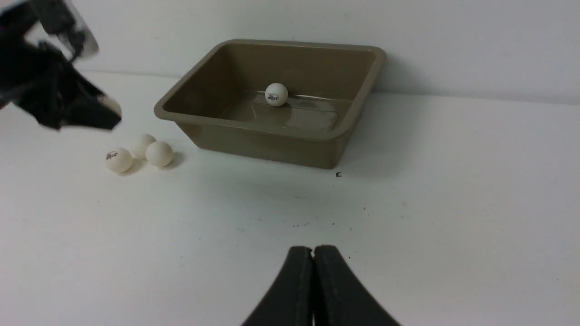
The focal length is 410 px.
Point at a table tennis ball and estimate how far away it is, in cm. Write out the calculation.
Position in the image: (277, 92)
Opposite edges: (268, 86), (284, 103)
Apparent span = √((284 − 268)² + (103 − 86)²) = 23 px
Physical span ≈ 4.0 cm
Distance = focal length × physical span / apparent span = 410 × 4.0 / 23 = 71.3 cm
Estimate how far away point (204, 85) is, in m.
0.698
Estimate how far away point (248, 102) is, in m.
0.752
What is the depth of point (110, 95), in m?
0.847
